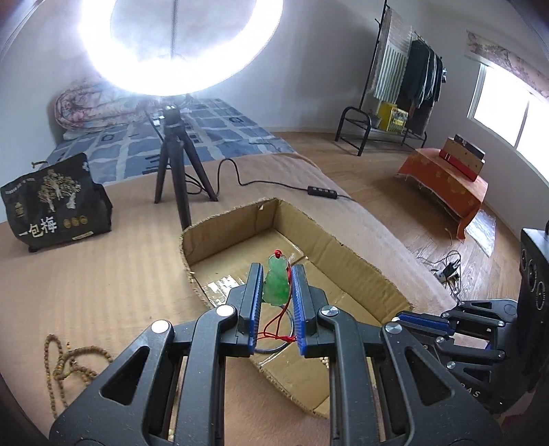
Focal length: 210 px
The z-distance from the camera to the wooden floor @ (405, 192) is 135 cm.
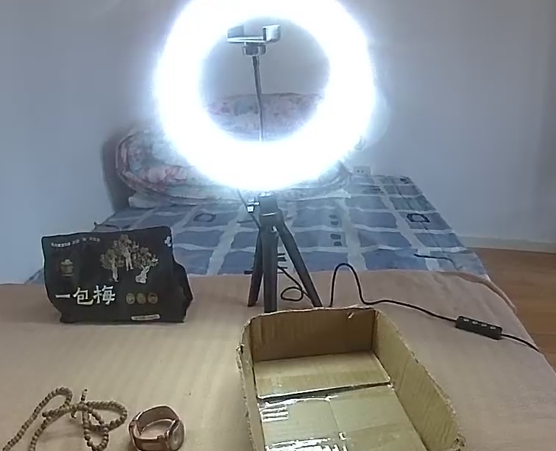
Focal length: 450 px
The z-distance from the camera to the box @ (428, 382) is 40 cm.
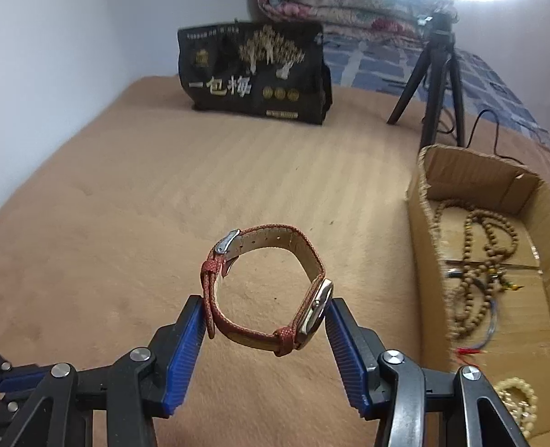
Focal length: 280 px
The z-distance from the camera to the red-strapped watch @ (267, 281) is 22 cm.
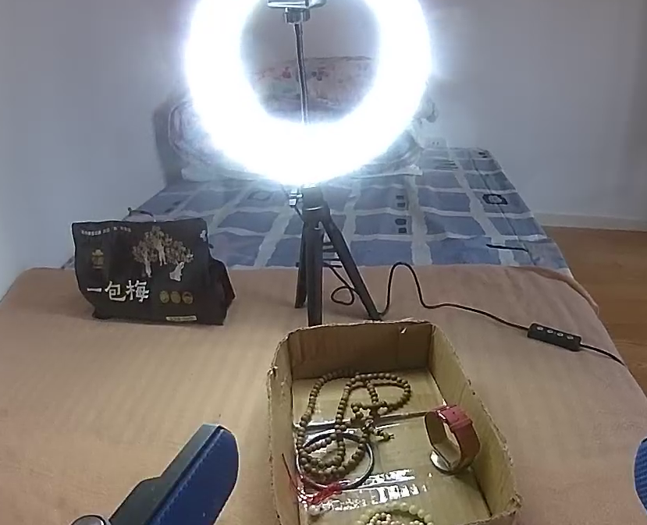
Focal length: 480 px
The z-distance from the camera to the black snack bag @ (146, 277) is 64 cm.
